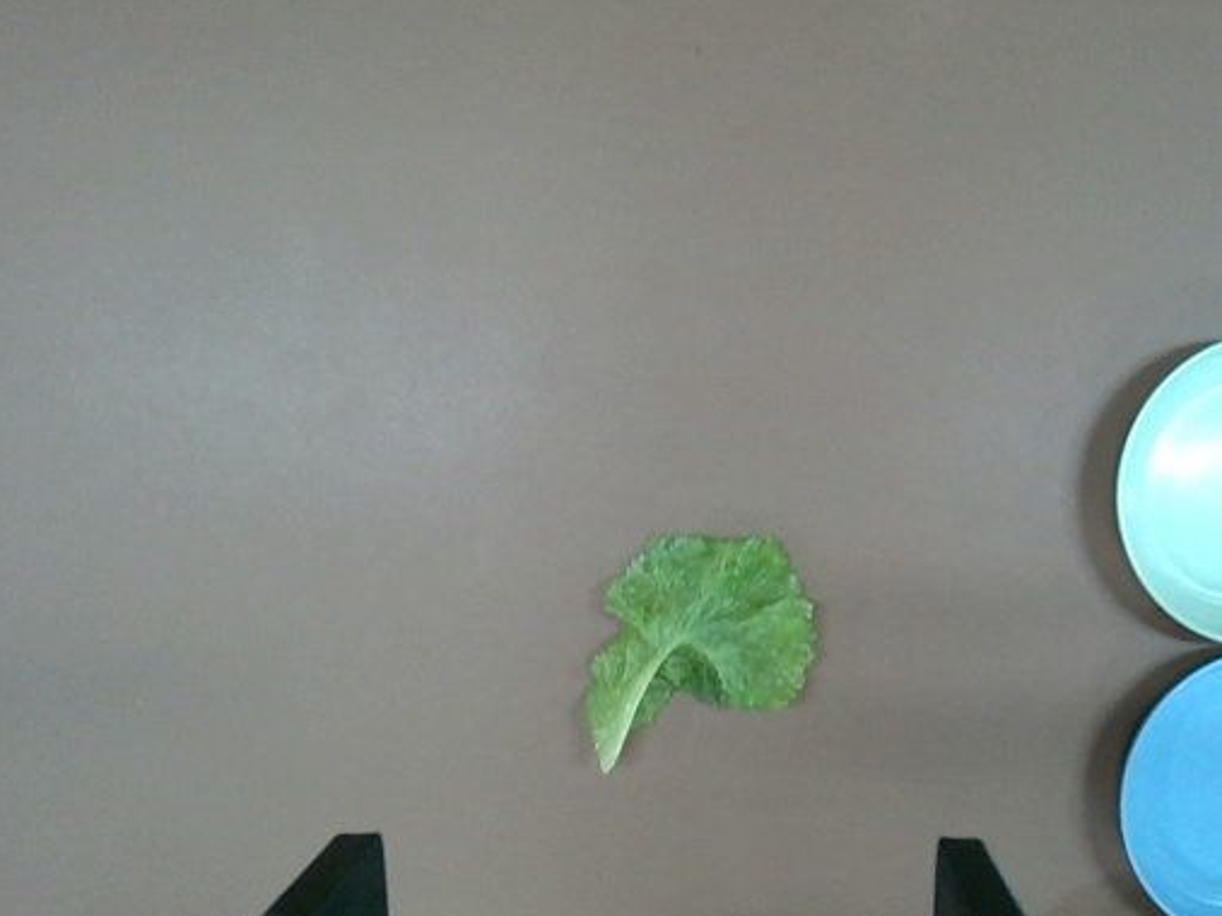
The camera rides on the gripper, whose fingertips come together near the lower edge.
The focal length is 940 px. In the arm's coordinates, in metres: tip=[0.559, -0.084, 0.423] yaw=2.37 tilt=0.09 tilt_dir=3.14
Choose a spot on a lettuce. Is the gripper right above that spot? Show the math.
Lettuce: at (700, 637)
Going straight down, the gripper lands at: (661, 621)
Offset right in the image ≈ 0.023 m
Offset up in the image ≈ -0.011 m
Image right, in the arm's axes = (cos(yaw), sin(yaw)) = (cos(2.37), sin(2.37)) = (-0.717, 0.697)
Image up, in the arm's axes = (-sin(yaw), cos(yaw)) = (-0.697, -0.717)
Move = offset right × image right + offset up × image up = 0.023 × (-0.717, 0.697) + (-0.011) × (-0.697, -0.717) = (-0.009, 0.024) m
New position = tip + move = (0.559, -0.084) + (-0.009, 0.024) = (0.550, -0.060) m
Distance to move = √((-0.009)² + 0.024²) = 0.026 m
Lined up (within 0.02 m)? 0.026 ≥ 0.02, so no
